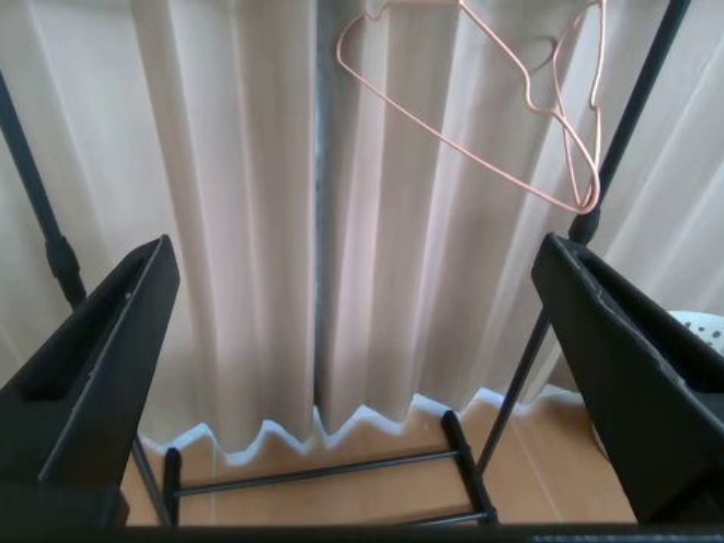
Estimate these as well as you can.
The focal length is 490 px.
### Please tell me the depth of the point at x=273, y=379 as seen from the camera. I need it in m. Round it.
About 1.2 meters.

### What distance separates the point at x=198, y=180 from the camera (m)? Round it.
0.8 meters from the camera.

### Compared with the point at x=193, y=175, is the point at x=528, y=389 farther from the camera? Write 1 for yes and 0 for no.
1

### the point at x=243, y=496 or the point at x=29, y=27 nearer to camera
The closer one is the point at x=29, y=27.

### How far would I have to move to get from the point at x=273, y=379 to the point at x=198, y=180 in a straight line (m)? Round it.
Around 0.6 meters.

### Distance of the point at x=142, y=487 from the lens (m)? Round it.
Its depth is about 1.2 meters.

